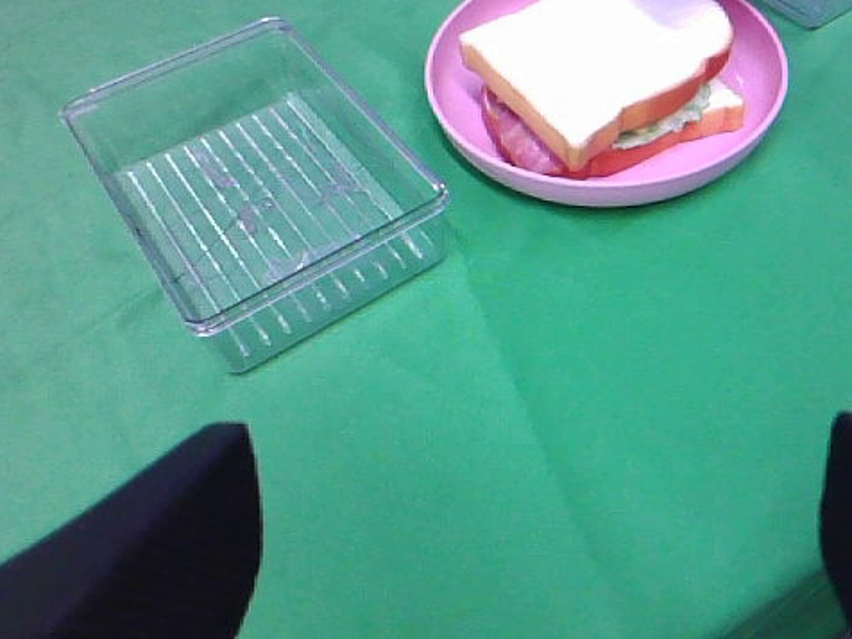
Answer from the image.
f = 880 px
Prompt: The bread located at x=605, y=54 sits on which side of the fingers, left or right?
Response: right

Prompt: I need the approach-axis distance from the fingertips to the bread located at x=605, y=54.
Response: roughly 392 millimetres

